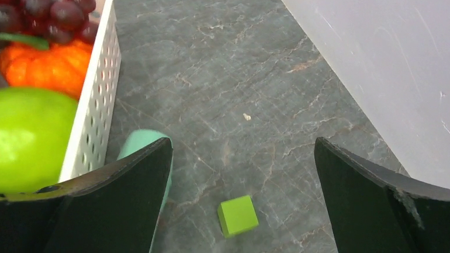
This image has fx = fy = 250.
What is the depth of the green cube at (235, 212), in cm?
18.4
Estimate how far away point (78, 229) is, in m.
0.07
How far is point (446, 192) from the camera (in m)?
0.07
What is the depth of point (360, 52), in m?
0.35
